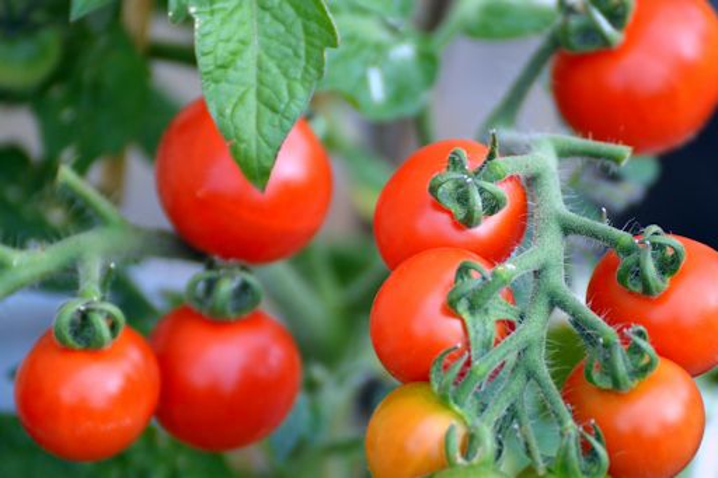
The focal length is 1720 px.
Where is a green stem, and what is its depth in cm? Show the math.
Pixel: (519, 89)
Edge pixels: (483, 139), (556, 37)
Size in the image = √((556 − 483)² + (139 − 37)²) = 125 px
True size ≈ 2.3 cm
Distance = focal length × true size / size in the image = 1720 × 2.3 / 125 = 31.6 cm
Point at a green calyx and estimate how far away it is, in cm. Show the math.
Pixel: (470, 188)
Edge pixels: (434, 177), (506, 202)
Size in the image = √((506 − 434)² + (202 − 177)²) = 76 px
True size ≈ 1.1 cm
Distance = focal length × true size / size in the image = 1720 × 1.1 / 76 = 24.9 cm
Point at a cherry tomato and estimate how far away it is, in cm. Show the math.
Pixel: (233, 196)
Edge pixels: (157, 166), (324, 216)
Size in the image = √((324 − 157)² + (216 − 166)²) = 174 px
True size ≈ 3.0 cm
Distance = focal length × true size / size in the image = 1720 × 3.0 / 174 = 29.7 cm
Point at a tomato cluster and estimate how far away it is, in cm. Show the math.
Pixel: (187, 341)
Edge pixels: (100, 459), (307, 125)
Size in the image = √((307 − 100)² + (459 − 125)²) = 393 px
True size ≈ 6.8 cm
Distance = focal length × true size / size in the image = 1720 × 6.8 / 393 = 29.8 cm
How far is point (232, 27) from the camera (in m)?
0.262
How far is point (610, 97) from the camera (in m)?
0.305
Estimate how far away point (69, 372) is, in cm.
27.5
